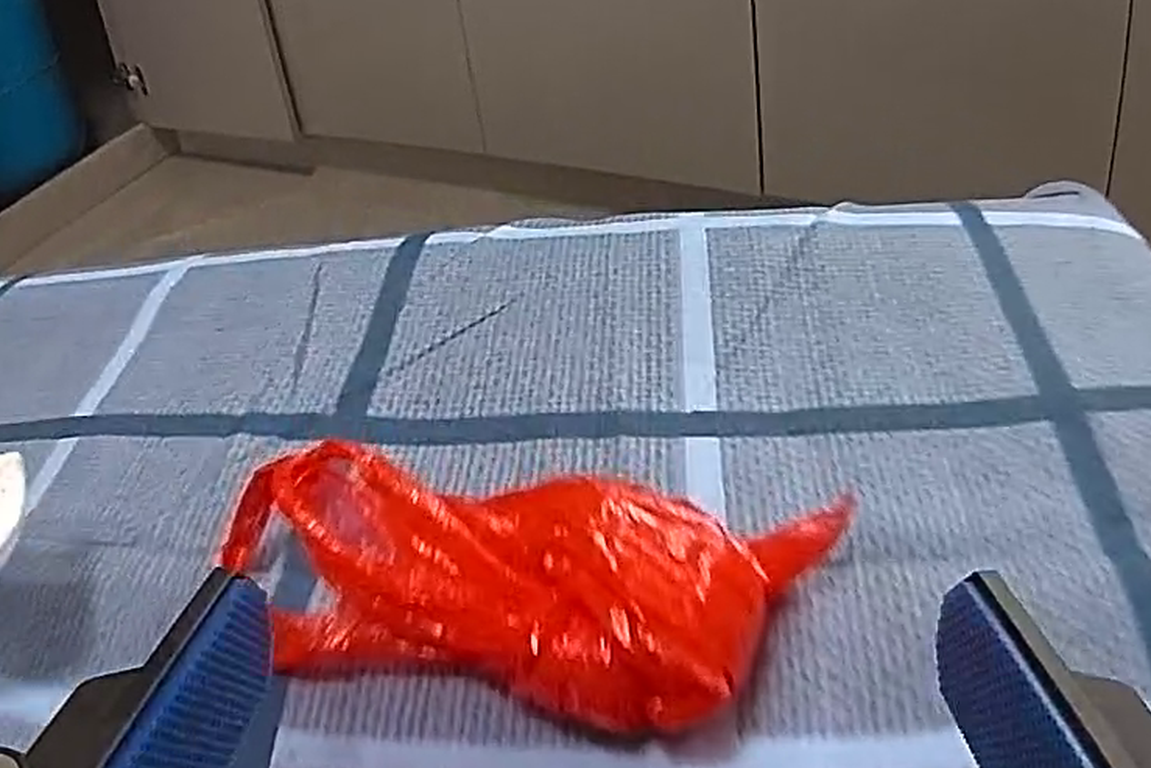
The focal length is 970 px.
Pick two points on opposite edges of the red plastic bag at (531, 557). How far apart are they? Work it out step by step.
Actual size ≈ 4.7 cm
Edges: (515, 695), (541, 482)
Size in the image = √((541 - 515)² + (695 - 482)²) = 215 px
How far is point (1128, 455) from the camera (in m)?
0.232
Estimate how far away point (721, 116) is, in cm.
115.2
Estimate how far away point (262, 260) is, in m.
0.362
